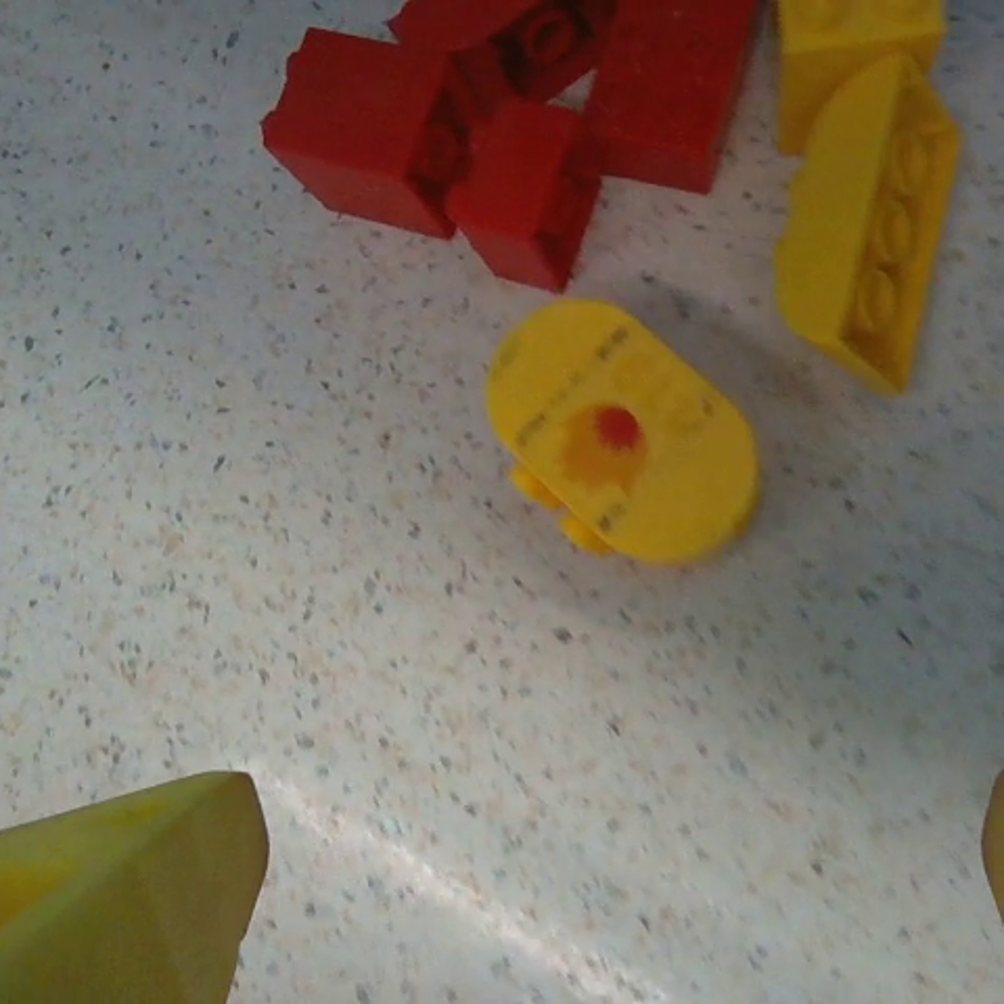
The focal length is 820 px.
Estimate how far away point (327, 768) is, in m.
0.201
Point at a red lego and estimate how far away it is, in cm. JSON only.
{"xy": [678, 53], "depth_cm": 18.9}
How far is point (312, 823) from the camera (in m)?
0.200
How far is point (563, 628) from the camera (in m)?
0.196
